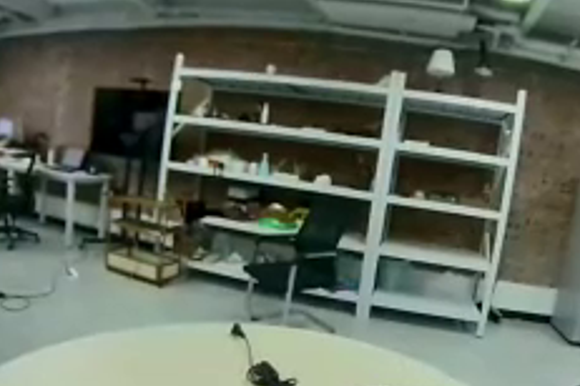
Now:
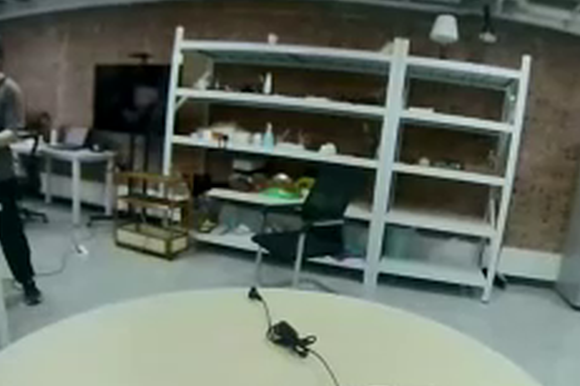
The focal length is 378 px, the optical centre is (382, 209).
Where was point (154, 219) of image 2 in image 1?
[146, 244]
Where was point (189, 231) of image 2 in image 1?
[181, 258]
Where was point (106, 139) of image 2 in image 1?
[103, 161]
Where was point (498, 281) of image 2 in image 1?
[493, 316]
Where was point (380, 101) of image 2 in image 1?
[376, 133]
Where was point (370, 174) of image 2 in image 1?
[365, 206]
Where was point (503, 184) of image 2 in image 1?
[498, 218]
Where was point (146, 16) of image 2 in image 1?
[148, 41]
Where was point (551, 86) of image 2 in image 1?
[546, 120]
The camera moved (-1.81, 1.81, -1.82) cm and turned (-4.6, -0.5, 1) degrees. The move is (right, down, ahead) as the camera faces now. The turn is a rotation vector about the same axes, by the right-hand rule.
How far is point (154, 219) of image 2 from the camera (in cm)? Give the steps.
Same point in image 1: (146, 244)
Lens distortion: too large to triangulate
Depth: about 337.2 cm
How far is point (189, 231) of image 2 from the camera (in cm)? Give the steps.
Same point in image 1: (181, 258)
Lens distortion: too large to triangulate
Depth: about 311.4 cm
